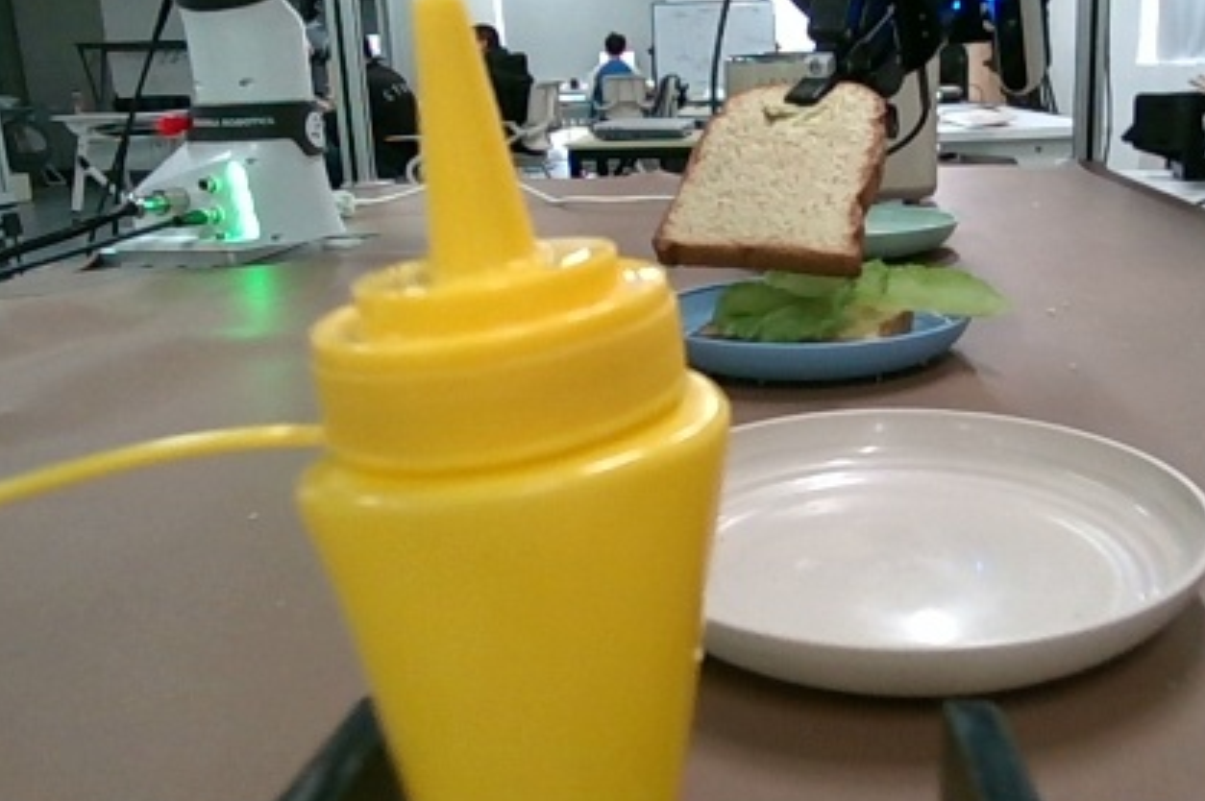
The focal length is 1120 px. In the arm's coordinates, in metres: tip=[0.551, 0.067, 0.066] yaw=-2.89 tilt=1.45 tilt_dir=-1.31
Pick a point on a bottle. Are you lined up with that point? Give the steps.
Bottle: pixel (526, 594)
Going straight down, the gripper lands: below the image
Offset right in the image ≈ -0.008 m
Offset up in the image ≈ -0.054 m (measured parallel to the ground, though from here the point appears above the landing spot)
Image right, in the arm's axes = (cos(yaw), sin(yaw)) = (cos(-2.89), sin(-2.89)) = (-0.969, -0.249)
Image up, in the arm's axes = (-sin(yaw), cos(yaw)) = (0.249, -0.969)
Move = offset right × image right + offset up × image up = -0.008 × (-0.969, -0.249) + (-0.054) × (0.249, -0.969) = (-0.006, 0.054) m
Target = tip + move = (0.551, 0.067) + (-0.006, 0.054) = (0.545, 0.121) m
Distance to move = √((-0.006)² + 0.054²) = 0.054 m
Lined up (within 0.02 m)? 0.054 ≥ 0.02, so no
